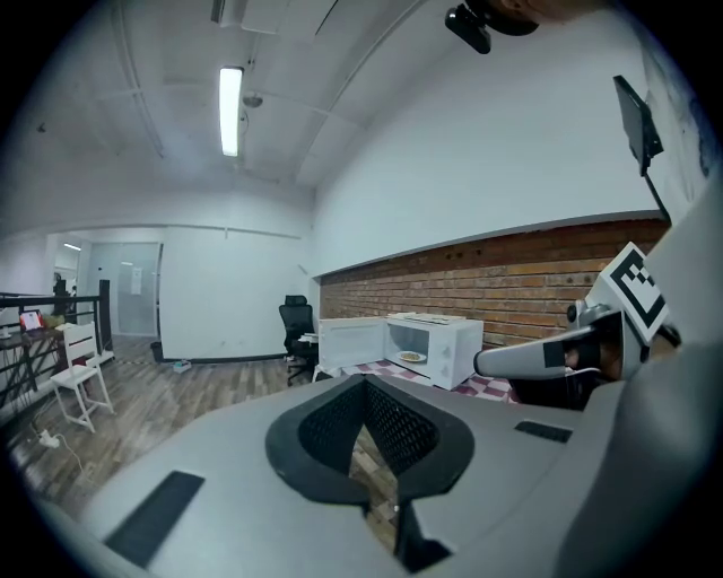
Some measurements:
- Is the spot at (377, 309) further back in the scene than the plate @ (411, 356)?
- Yes
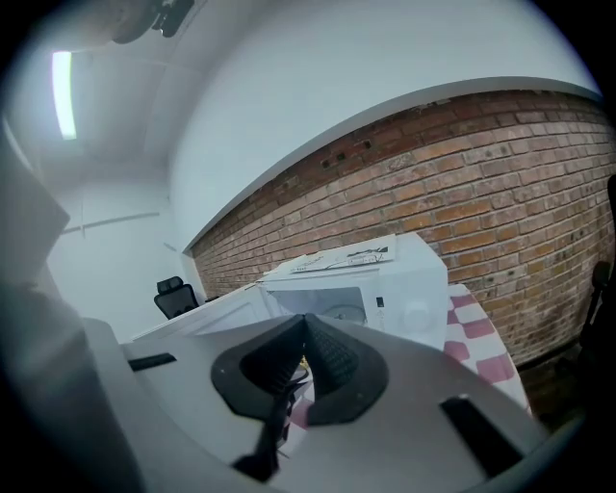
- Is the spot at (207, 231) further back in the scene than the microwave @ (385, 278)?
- Yes
